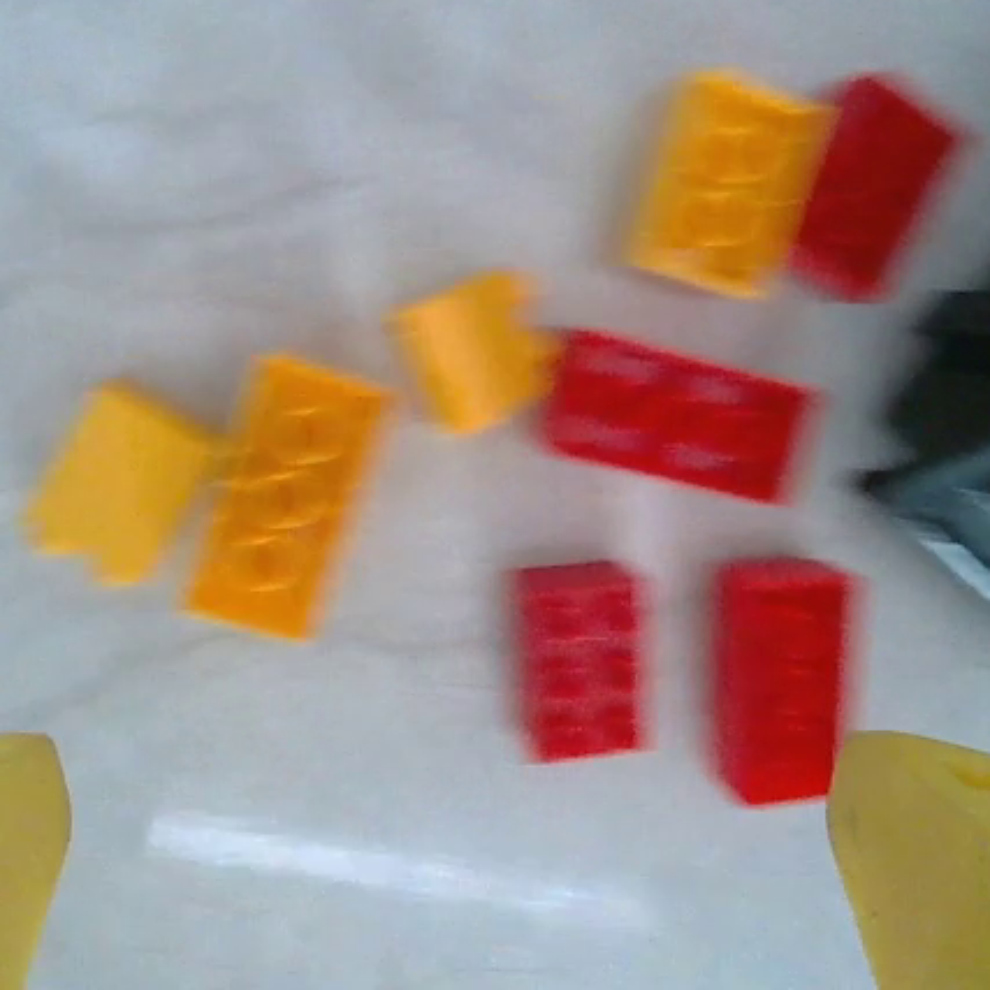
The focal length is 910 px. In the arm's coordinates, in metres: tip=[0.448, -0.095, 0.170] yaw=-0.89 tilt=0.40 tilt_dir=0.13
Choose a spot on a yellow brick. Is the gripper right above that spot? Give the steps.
Yellow brick: pixel (307, 432)
Going straight down, the gripper lands at: (329, 528)
Gap right in the picture ≈ -0.005 m
Gap up in the picture ≈ 0.023 m
Picture right, in the arm's axes = (cos(yaw), sin(yaw)) = (cos(-0.89), sin(-0.89)) = (0.629, -0.777)
Picture up, in the arm's axes = (-sin(yaw), cos(yaw)) = (0.777, 0.629)
Move = gap right * picture right + gap up * picture up = -0.005 * (0.629, -0.777) + 0.023 * (0.777, 0.629) = (0.015, 0.018) m
Goal = tip + move = (0.448, -0.095) + (0.015, 0.018) = (0.463, -0.077) m
Length of the move = sqrt(0.015^2 + 0.018^2) = 0.023 m
Lined up (within 0.02 m)? 0.023 >= 0.02, so no
